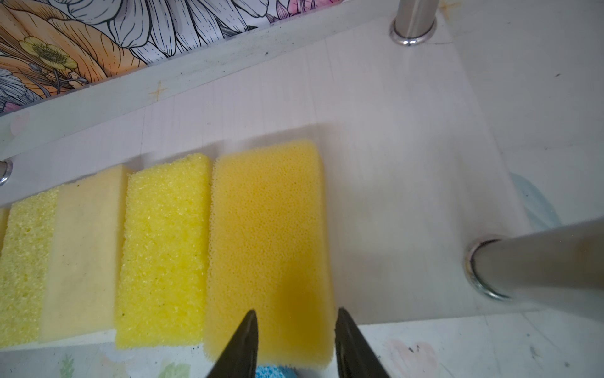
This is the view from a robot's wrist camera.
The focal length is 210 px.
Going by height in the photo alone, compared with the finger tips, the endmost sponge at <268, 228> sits higher.
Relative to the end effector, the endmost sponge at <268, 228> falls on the left.
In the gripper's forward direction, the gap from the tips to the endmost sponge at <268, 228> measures 0.041 metres.
